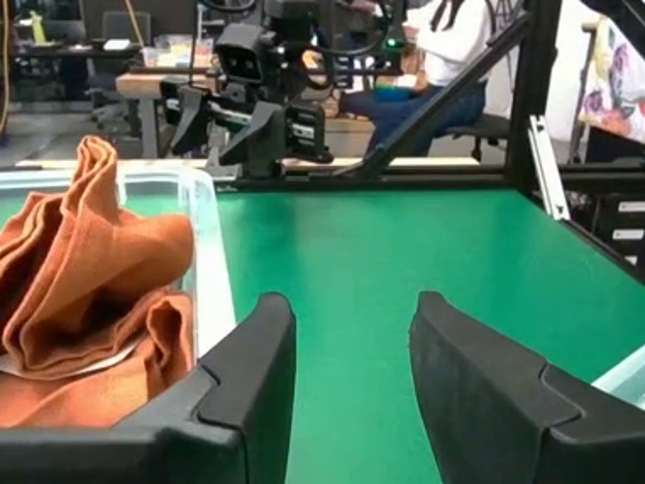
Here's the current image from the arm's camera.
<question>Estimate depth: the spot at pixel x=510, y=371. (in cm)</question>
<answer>7.4cm.</answer>
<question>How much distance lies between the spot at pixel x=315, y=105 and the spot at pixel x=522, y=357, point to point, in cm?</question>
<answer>48.4cm.</answer>
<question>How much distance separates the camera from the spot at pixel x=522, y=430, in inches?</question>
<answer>2.5in.</answer>
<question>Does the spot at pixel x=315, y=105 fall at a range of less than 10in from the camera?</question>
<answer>No.</answer>
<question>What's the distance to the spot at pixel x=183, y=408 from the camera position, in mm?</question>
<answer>62mm.</answer>
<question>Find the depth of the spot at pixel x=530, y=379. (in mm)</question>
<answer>71mm.</answer>
